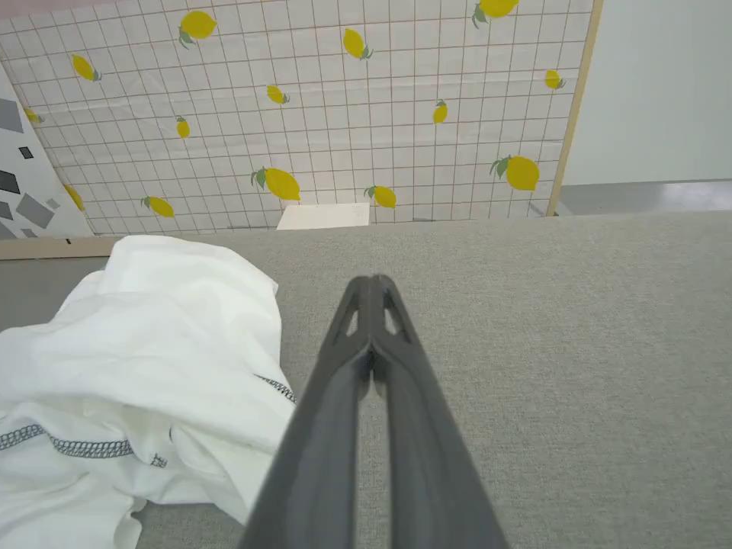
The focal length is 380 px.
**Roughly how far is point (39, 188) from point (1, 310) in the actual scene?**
Approx. 12.6 inches.

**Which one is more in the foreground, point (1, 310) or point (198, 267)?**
Point (198, 267).

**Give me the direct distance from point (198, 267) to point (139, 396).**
Approx. 4.0 inches.

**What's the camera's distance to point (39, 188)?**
Approx. 35.2 inches.

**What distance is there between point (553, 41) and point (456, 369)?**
Approx. 28.6 inches.

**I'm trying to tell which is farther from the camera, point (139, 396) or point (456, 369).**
Point (456, 369).

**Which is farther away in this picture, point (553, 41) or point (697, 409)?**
Point (553, 41).

